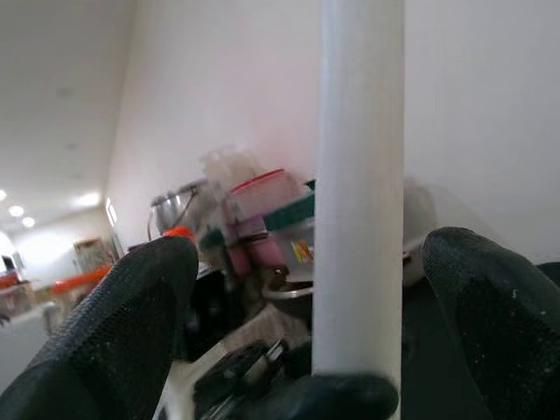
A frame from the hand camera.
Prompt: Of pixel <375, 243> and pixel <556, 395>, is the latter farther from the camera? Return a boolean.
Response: false

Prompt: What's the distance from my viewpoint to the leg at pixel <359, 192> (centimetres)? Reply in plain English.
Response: About 8.5 centimeters from the camera.

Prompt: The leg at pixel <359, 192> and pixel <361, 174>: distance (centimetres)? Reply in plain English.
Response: Estimated: 0.4 centimeters.

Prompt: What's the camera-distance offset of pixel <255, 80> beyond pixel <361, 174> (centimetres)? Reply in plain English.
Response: Approximately 80.6 centimeters.

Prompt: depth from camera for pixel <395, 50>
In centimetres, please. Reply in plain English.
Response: The depth is 8.5 centimeters.

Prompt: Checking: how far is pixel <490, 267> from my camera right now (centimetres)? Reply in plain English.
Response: Roughly 7.1 centimeters from the viewpoint.

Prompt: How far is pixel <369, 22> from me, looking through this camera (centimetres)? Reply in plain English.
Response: 8.3 centimeters from the camera.

